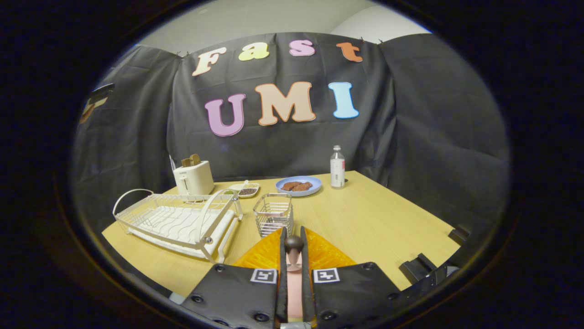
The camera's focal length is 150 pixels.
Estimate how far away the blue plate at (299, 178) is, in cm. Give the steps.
Physical size ≈ 20.8 cm
Edge pixels: (275, 186), (320, 186)
Size in the image = 320 - 275 = 45 px
Depth = focal length * physical size / size in the image = 150 * 20.8 / 45 = 69.3 cm
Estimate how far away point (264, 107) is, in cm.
85.1
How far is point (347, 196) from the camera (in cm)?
54.5
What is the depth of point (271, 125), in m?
0.885
